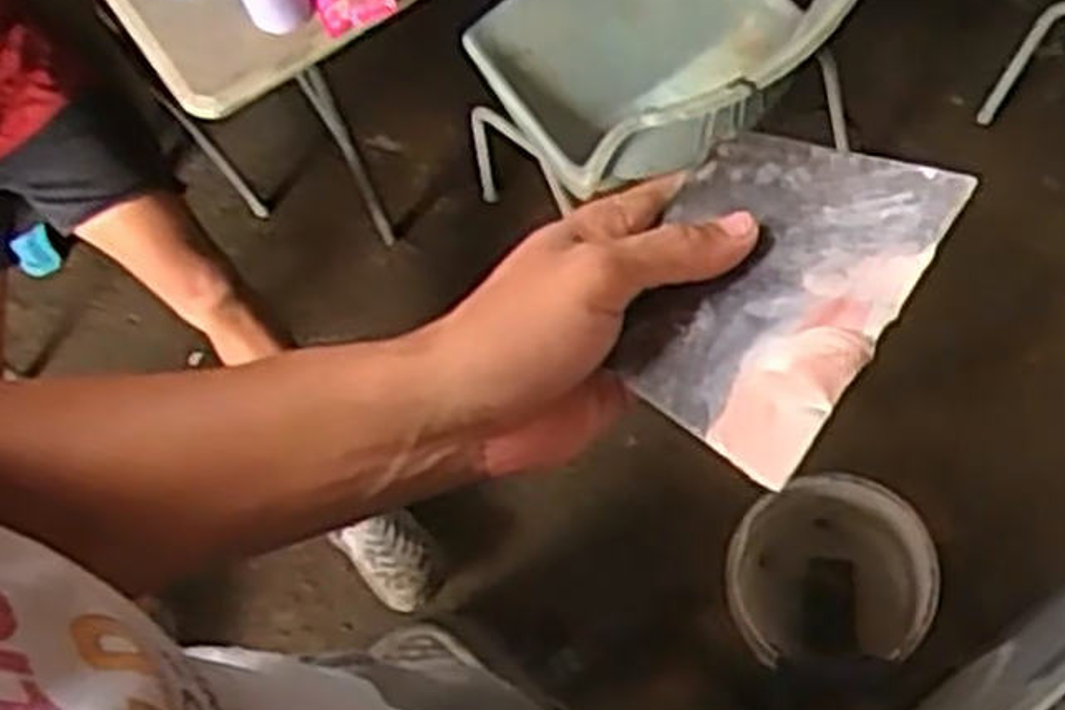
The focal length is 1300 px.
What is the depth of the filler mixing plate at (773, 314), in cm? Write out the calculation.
Endpoints: (952, 171), (757, 484)
Actual size ≈ 13.4 cm
Size in pixels = √((952 - 757)² + (484 - 171)²) = 369 px
Distance from the camera = focal length × actual size / size in pixels = 1300 × 13.4 / 369 = 47.2 cm
